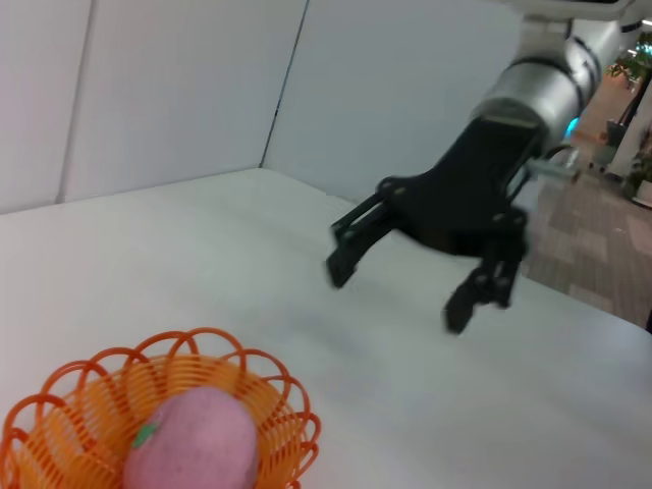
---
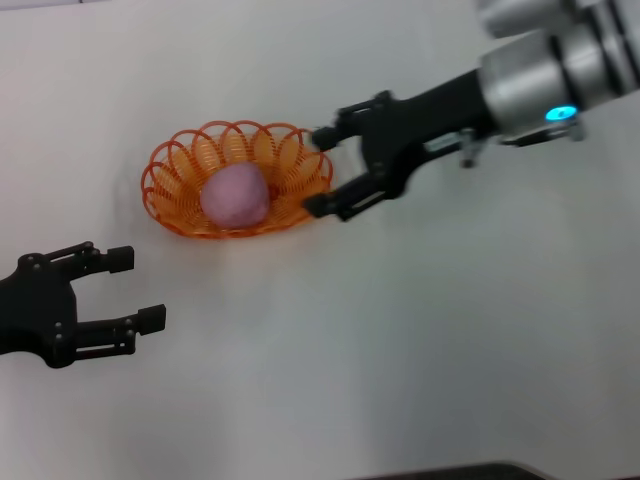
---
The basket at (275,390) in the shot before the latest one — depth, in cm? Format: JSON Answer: {"value_cm": 35.8}
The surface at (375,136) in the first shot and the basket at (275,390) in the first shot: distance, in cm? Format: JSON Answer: {"value_cm": 64.6}
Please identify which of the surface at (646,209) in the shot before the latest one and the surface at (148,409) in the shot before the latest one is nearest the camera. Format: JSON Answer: {"value": "surface at (148,409) in the shot before the latest one"}
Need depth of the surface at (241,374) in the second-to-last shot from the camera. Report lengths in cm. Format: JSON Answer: {"value_cm": 36.6}
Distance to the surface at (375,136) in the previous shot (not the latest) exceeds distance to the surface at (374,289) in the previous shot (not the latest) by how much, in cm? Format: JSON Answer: {"value_cm": 27.8}
